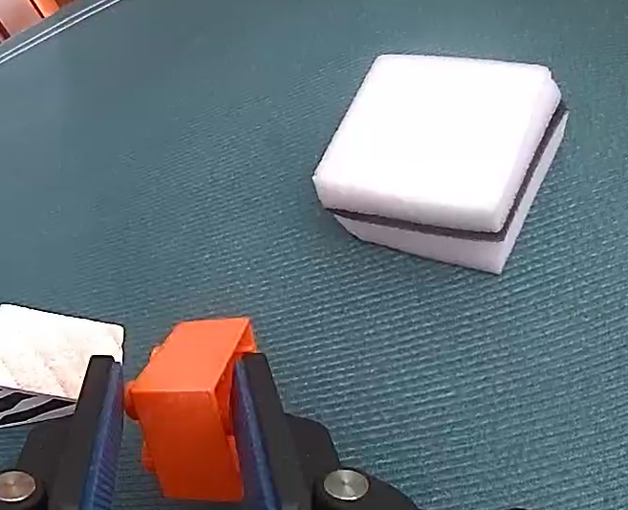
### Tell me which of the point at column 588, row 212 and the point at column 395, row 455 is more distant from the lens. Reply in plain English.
The point at column 588, row 212 is farther.

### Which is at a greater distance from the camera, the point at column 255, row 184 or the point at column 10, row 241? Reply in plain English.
The point at column 10, row 241.

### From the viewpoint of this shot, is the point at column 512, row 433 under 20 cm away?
yes

